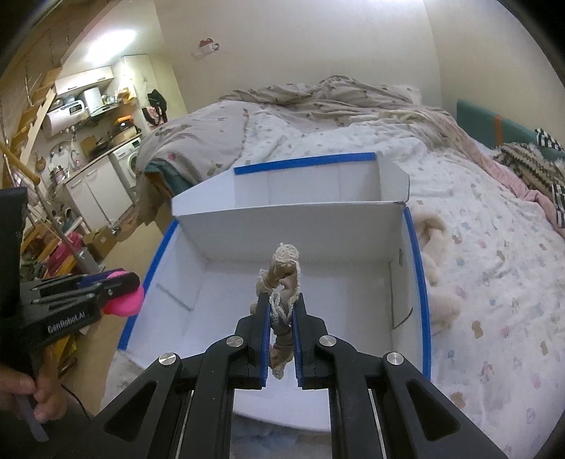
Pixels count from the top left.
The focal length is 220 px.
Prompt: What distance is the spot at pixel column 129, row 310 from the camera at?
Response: The spot at pixel column 129, row 310 sits about 162 millimeters away.

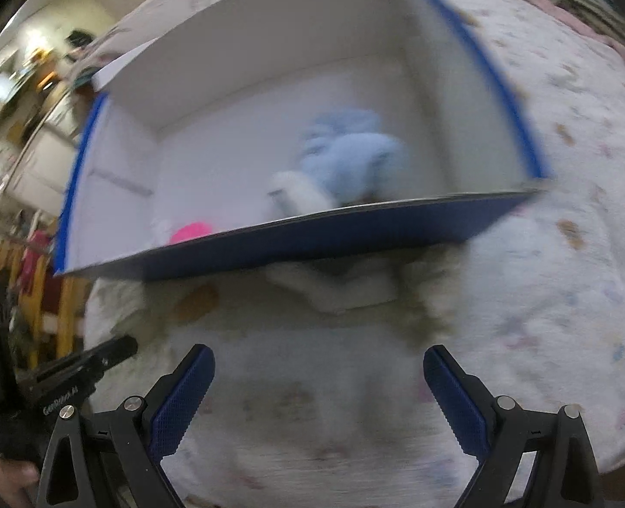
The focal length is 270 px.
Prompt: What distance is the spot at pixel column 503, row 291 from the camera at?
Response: The spot at pixel column 503, row 291 sits about 144 millimeters away.

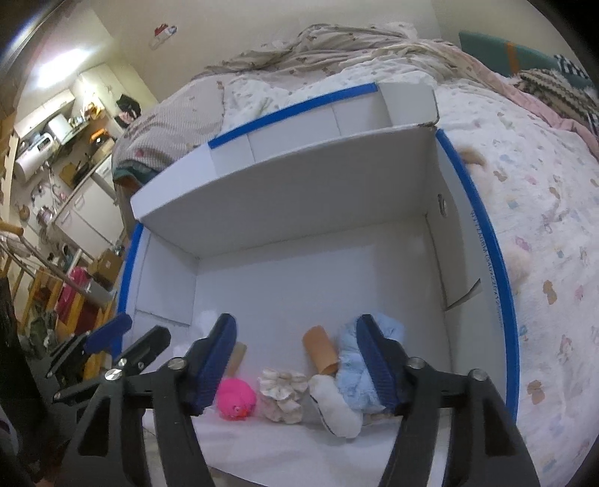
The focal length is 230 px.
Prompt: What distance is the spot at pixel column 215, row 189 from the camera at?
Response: The spot at pixel column 215, row 189 sits about 199 millimeters away.

